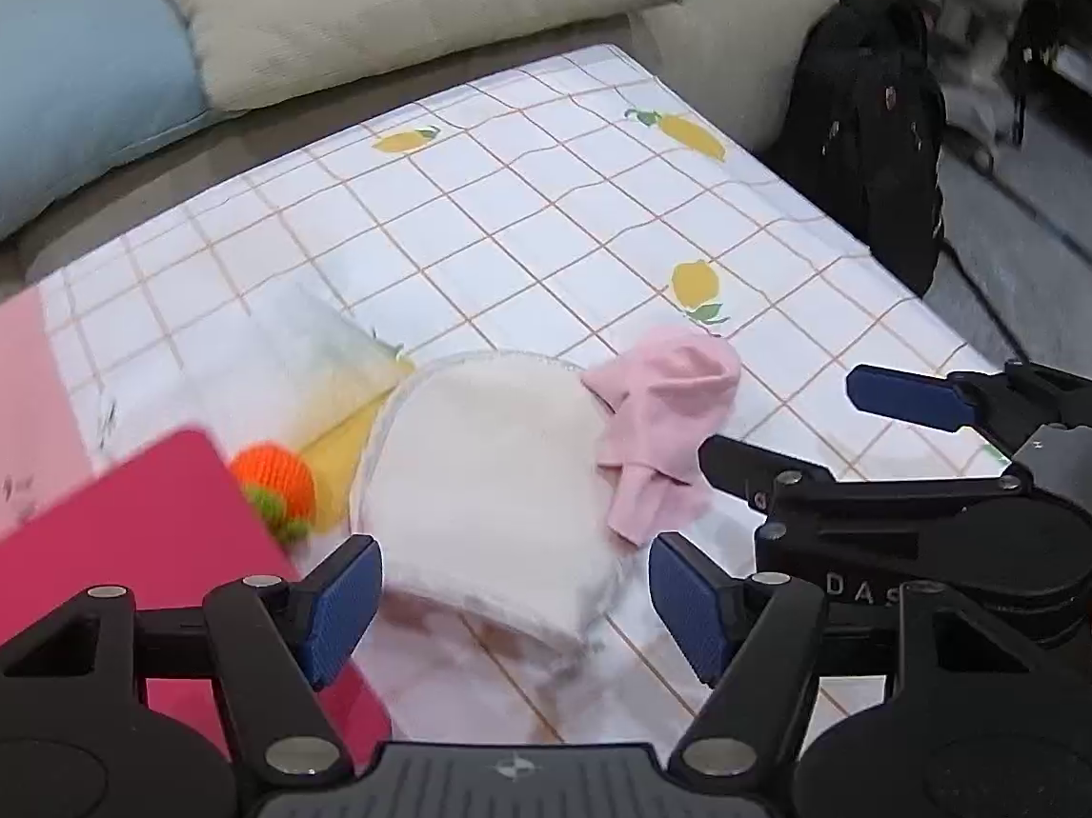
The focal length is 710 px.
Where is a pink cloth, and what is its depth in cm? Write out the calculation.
Location: (672, 386)
Edge pixels: (598, 445), (722, 424)
Size in the image = √((722 − 598)² + (445 − 424)²) = 126 px
Physical size ≈ 6.0 cm
Distance = focal length × physical size / size in the image = 710 × 6.0 / 126 = 33.8 cm
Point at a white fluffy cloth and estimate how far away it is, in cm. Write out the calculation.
Location: (481, 493)
Edge pixels: (370, 438), (605, 521)
Size in the image = √((605 − 370)² + (521 − 438)²) = 249 px
Physical size ≈ 11.7 cm
Distance = focal length × physical size / size in the image = 710 × 11.7 / 249 = 33.4 cm
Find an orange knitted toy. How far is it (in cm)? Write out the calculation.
Location: (274, 481)
Edge pixels: (255, 445), (307, 534)
Size in the image = √((307 − 255)² + (534 − 445)²) = 103 px
Physical size ≈ 4.5 cm
Distance = focal length × physical size / size in the image = 710 × 4.5 / 103 = 31.0 cm
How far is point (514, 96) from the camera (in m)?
0.53
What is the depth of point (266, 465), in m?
0.29
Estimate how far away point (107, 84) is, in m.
0.42
